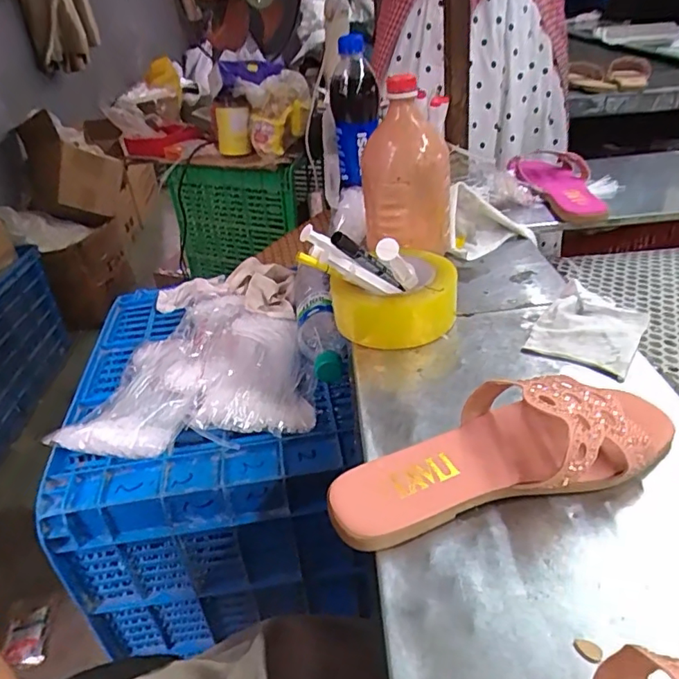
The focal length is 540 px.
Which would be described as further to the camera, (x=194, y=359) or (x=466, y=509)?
(x=194, y=359)

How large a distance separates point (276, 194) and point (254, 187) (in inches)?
2.75

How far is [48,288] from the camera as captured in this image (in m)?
1.94

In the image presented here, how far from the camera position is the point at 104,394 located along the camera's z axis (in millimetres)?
666

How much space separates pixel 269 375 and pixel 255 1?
4.309 ft

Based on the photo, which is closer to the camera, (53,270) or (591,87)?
(591,87)

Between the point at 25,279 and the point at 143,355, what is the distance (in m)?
1.40

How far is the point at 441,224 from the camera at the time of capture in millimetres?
584

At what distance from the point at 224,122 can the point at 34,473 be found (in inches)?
44.61

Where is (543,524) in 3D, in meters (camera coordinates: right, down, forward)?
(0.127, 0.116, 0.339)

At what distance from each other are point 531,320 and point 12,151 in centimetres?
234.6

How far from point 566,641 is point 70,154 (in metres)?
2.25

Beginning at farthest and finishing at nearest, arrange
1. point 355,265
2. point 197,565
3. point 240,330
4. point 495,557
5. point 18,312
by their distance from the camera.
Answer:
point 18,312 > point 240,330 > point 197,565 > point 355,265 > point 495,557

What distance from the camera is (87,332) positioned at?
6.991 ft

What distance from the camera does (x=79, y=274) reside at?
199.7 centimetres

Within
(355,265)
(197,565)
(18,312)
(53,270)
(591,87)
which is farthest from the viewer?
(53,270)

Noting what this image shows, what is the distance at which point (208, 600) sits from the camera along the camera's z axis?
2.006 feet

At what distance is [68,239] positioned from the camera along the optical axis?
1967 mm

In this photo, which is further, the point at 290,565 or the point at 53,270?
the point at 53,270

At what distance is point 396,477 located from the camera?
35.7 centimetres

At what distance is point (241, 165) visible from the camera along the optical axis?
56.74 inches

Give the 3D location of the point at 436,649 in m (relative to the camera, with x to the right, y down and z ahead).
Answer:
(0.050, 0.161, 0.282)

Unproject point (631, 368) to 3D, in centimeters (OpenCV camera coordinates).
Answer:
(23.8, 2.3, 44.2)
